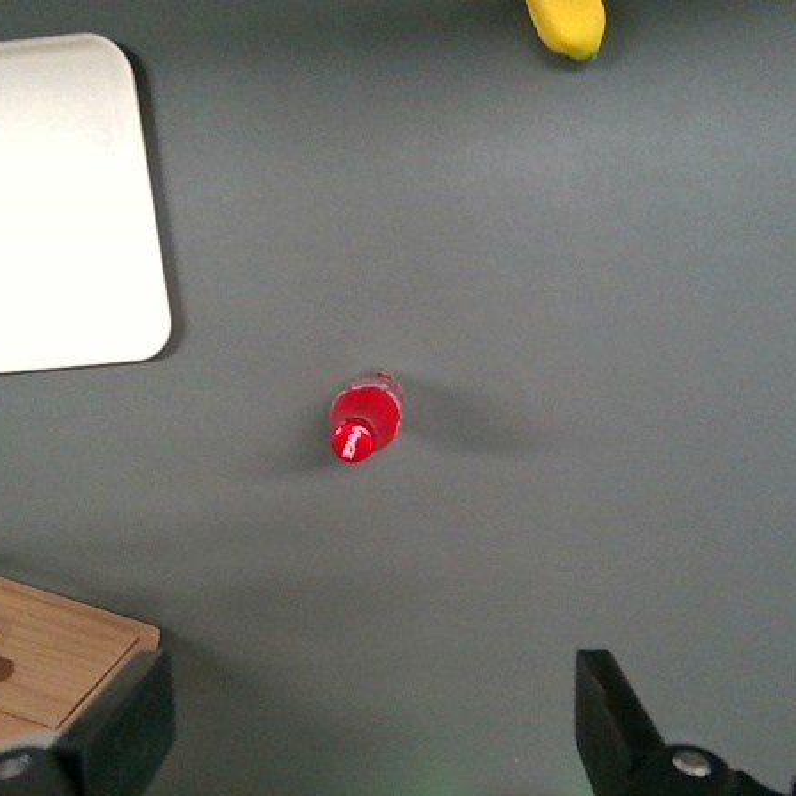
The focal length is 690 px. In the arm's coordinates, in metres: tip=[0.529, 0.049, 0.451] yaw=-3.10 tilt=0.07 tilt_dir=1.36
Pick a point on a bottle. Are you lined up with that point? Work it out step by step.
Bottle: pixel (368, 407)
Where the gripper would land: (409, 386)
Offset right in the picture ≈ -0.028 m
Offset up in the picture ≈ -0.002 m
Picture right, in the arm's axes = (cos(yaw), sin(yaw)) = (cos(-3.10), sin(-3.10)) = (-0.999, -0.042)
Picture up, in the arm's axes = (-sin(yaw), cos(yaw)) = (0.042, -0.999)
Move = offset right × picture right + offset up × picture up = -0.028 × (-0.999, -0.042) + (-0.002) × (0.042, -0.999) = (0.028, 0.003) m
Goal = tip + move = (0.529, 0.049) + (0.028, 0.003) = (0.557, 0.052) m
Length of the move = √(0.028² + 0.003²) = 0.028 m
Lined up (within 0.02 m)? 0.028 ≥ 0.02, so no
